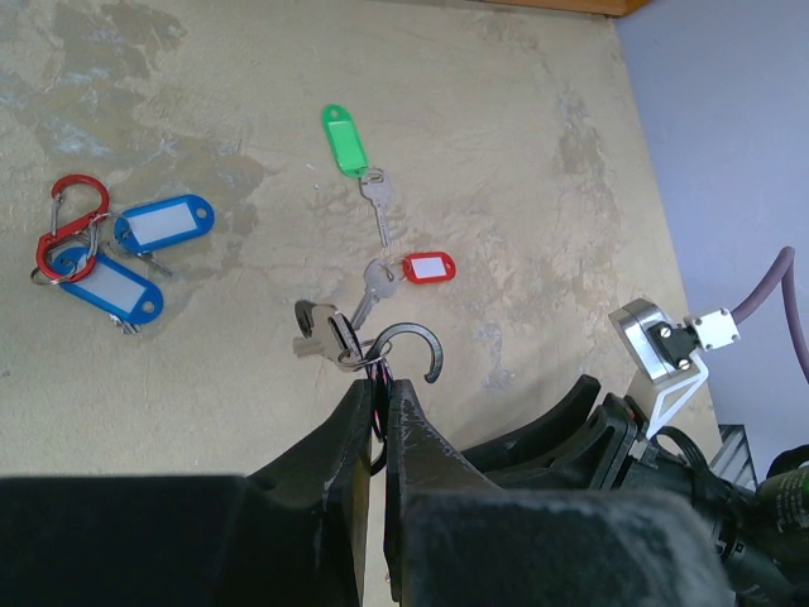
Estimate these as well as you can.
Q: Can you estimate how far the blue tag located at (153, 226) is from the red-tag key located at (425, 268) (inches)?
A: Estimated: 6.8 inches.
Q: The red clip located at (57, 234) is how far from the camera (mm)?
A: Around 215 millimeters.
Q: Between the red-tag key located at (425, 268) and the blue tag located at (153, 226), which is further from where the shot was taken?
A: I think the red-tag key.
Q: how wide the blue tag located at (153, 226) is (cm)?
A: I'd put it at 2.2 centimeters.
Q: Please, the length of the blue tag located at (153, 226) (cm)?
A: Roughly 4.9 centimeters.
